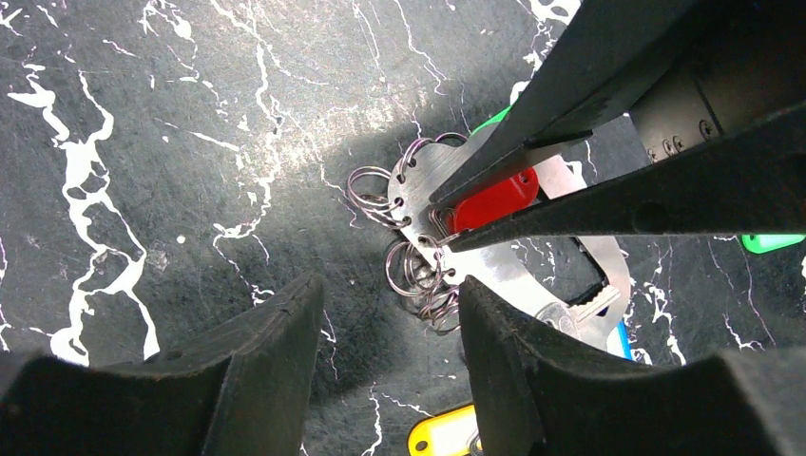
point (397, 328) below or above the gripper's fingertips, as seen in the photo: Below.
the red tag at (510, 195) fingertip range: 71 mm.
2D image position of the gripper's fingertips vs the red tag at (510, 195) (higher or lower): Lower.
